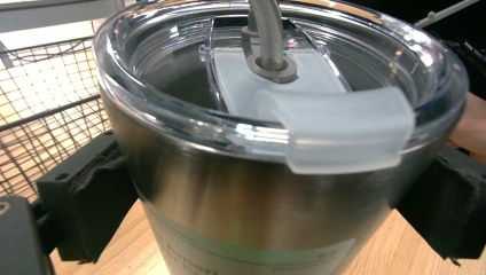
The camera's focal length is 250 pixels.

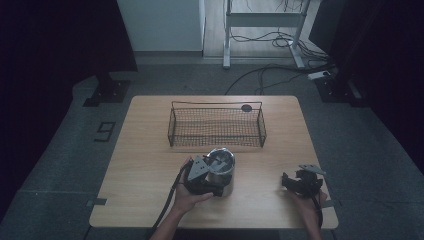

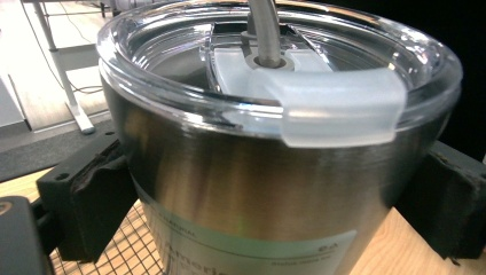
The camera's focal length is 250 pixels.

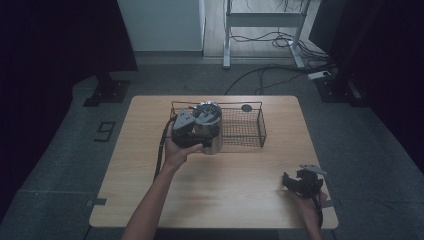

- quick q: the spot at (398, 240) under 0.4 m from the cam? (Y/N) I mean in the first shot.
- Y.
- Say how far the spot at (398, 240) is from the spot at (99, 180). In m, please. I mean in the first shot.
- 0.238 m.
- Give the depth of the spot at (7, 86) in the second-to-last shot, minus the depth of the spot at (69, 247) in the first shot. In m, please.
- 1.264 m.
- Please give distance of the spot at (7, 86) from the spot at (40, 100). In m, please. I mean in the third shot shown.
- 0.340 m.
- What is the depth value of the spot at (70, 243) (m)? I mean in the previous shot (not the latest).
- 0.066 m.
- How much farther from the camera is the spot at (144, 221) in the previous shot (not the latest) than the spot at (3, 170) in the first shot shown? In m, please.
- 0.081 m.
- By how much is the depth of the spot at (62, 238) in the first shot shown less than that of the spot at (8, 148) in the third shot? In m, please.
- 1.207 m.
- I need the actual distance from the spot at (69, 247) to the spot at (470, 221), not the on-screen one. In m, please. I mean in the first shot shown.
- 0.103 m.
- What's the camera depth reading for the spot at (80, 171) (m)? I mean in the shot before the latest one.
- 0.063 m.
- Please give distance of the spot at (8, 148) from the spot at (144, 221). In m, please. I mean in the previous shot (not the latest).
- 1.443 m.
